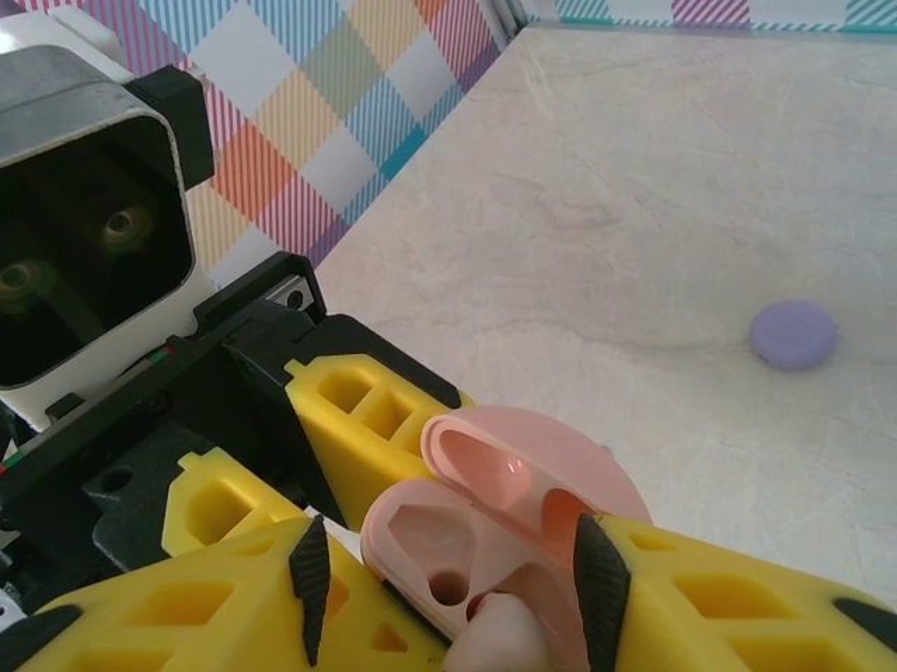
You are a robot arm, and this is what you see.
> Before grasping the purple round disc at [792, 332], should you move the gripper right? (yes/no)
Yes.
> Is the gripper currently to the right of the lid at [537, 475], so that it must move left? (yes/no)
No.
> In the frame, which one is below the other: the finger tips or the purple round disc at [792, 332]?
The finger tips.
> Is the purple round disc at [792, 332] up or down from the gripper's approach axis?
Down.
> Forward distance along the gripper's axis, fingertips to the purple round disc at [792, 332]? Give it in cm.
Approx. 26.5 centimetres.
